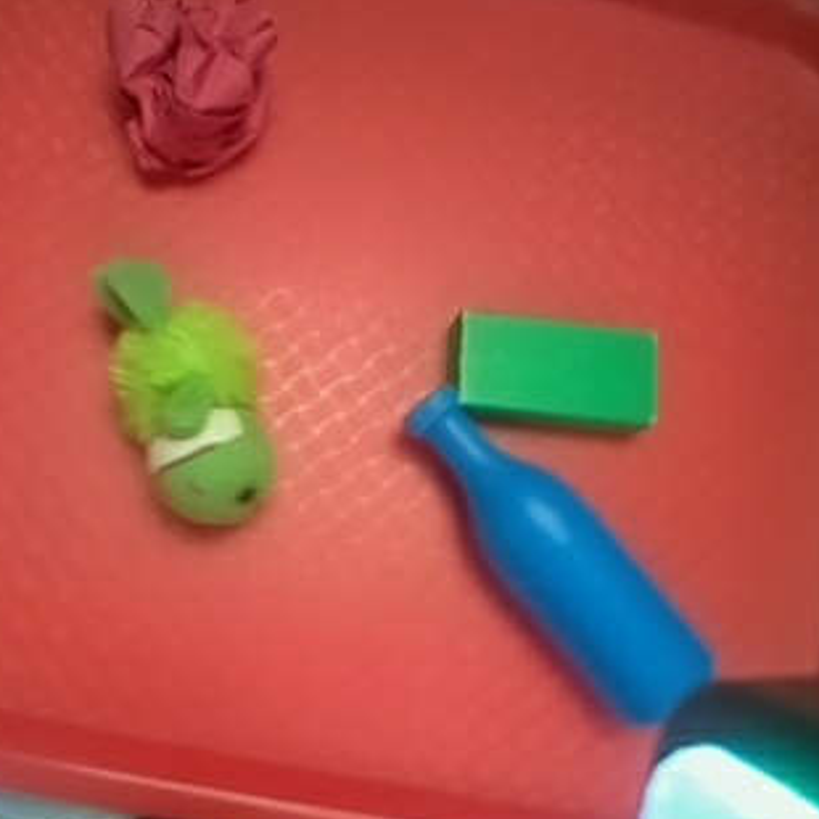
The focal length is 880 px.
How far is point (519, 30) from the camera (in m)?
0.284
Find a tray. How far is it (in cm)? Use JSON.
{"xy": [545, 112], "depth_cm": 28.1}
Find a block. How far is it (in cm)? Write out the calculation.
Pixel: (521, 365)
Endpoints: (453, 361), (657, 383)
Apparent size = √((657 − 453)² + (383 − 361)²) = 205 px
Real size ≈ 6.1 cm
Distance = focal length × real size / apparent size = 880 × 6.1 / 205 = 26.2 cm
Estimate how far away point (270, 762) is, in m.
0.248
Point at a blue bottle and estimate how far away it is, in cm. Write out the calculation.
Pixel: (550, 548)
Endpoints: (511, 587), (598, 515)
Apparent size = √((598 − 511)² + (587 − 515)²) = 113 px
Real size ≈ 3.1 cm
Distance = focal length × real size / apparent size = 880 × 3.1 / 113 = 24.1 cm
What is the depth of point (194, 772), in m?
0.238
